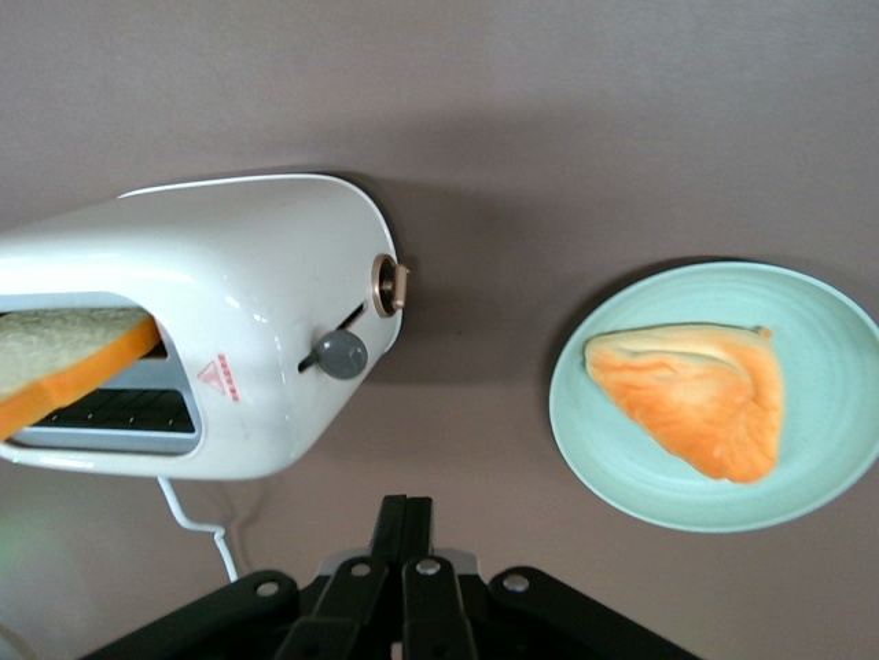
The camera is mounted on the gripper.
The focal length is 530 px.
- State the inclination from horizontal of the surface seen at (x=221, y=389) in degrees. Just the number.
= 4
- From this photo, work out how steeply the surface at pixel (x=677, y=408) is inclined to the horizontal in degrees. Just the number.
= 12
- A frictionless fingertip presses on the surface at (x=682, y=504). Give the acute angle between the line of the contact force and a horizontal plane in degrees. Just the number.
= 65
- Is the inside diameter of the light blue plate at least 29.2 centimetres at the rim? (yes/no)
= No
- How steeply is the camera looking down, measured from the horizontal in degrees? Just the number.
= 62
